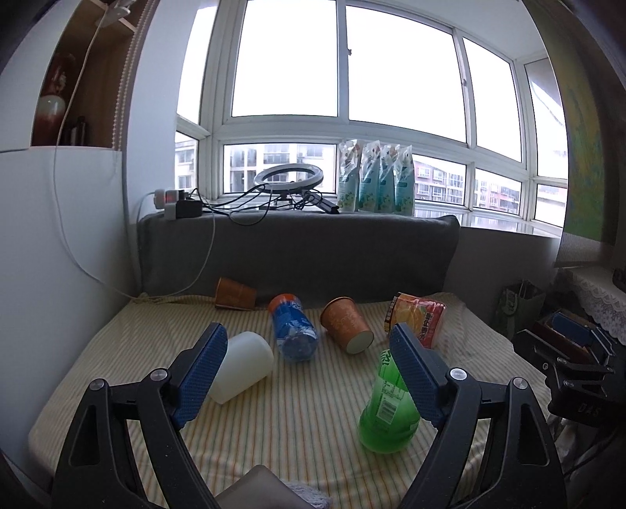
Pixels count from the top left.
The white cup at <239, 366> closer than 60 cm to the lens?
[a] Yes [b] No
[a] Yes

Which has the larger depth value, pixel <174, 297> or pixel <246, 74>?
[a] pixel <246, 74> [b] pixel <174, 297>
[a] pixel <246, 74>

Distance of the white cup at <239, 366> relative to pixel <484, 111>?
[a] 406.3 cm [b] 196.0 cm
[b] 196.0 cm

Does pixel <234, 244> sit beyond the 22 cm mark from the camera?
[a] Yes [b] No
[a] Yes

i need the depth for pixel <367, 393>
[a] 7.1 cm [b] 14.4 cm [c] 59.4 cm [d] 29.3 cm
[d] 29.3 cm

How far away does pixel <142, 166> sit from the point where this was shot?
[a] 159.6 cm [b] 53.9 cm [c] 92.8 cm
[b] 53.9 cm

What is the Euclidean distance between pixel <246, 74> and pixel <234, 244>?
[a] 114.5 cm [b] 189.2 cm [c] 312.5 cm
[a] 114.5 cm

